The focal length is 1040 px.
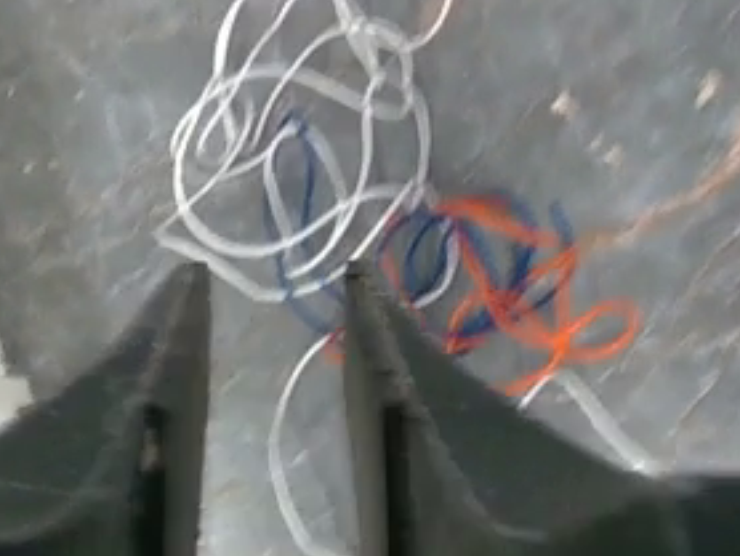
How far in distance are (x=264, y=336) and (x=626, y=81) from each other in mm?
153

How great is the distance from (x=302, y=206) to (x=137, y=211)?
6.3 centimetres

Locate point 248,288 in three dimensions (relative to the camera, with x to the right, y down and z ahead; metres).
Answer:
(-0.044, 0.003, 0.373)

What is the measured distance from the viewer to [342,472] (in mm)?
360

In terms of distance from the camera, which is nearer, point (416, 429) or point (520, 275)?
point (416, 429)

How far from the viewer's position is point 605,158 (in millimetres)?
357

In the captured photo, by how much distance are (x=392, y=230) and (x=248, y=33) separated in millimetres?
94

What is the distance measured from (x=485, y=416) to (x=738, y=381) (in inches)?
10.63

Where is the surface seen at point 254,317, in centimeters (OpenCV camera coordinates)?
(-4.2, 1.4, 37.1)

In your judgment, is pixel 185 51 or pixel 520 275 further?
pixel 185 51

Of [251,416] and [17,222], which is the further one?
[17,222]

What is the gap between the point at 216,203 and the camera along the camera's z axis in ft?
1.24

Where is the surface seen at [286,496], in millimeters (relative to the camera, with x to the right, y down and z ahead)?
(-29, 73, 362)

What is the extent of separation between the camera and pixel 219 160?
14.96 inches

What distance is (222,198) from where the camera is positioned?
0.38 m

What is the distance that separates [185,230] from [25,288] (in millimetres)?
67

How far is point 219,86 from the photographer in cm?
38.4

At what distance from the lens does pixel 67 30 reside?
397 millimetres

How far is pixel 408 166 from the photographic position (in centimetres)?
36.8

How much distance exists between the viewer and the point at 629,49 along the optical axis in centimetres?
35.9

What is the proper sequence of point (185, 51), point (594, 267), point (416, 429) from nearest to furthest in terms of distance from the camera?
point (416, 429), point (594, 267), point (185, 51)

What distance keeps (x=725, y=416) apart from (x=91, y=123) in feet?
0.81

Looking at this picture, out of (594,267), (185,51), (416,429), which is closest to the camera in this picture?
(416,429)
